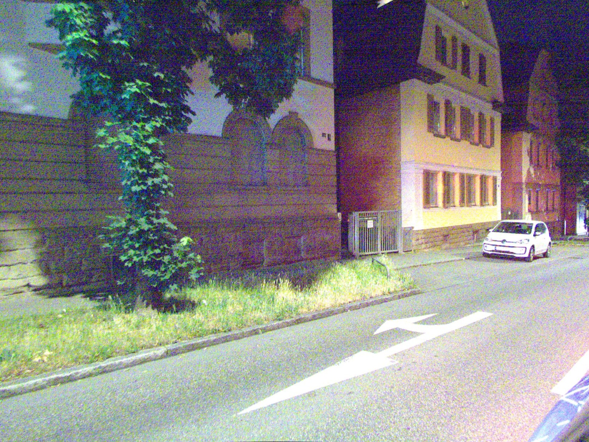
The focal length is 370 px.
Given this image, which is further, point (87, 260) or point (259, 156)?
point (259, 156)

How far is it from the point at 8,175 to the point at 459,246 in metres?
16.9

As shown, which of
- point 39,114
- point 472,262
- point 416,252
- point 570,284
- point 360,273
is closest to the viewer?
point 39,114

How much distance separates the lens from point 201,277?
7996mm

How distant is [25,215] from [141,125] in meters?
3.16

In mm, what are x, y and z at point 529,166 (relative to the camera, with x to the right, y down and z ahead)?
(15127, -3386, 24203)

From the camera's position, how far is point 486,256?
14502 mm

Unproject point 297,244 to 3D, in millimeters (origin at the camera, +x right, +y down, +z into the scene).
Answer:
(70, 660, 10541)

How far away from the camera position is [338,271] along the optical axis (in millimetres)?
7699

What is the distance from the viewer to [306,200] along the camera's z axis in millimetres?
10649

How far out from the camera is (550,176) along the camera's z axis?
2725 cm

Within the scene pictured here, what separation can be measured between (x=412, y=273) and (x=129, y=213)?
24.5 ft

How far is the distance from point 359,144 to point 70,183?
12.7 metres

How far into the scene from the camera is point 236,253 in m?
8.93

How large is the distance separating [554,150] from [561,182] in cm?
284

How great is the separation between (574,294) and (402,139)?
901 centimetres

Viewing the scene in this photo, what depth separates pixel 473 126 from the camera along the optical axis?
19191 millimetres

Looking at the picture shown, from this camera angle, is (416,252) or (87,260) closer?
(87,260)

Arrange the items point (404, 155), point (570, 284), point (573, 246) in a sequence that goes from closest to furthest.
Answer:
1. point (570, 284)
2. point (404, 155)
3. point (573, 246)

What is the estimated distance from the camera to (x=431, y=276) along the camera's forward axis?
9.45 m

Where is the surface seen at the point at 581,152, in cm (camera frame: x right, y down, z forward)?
(1756, -404, 2310)

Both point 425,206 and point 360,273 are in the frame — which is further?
point 425,206

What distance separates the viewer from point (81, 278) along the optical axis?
21.8 ft
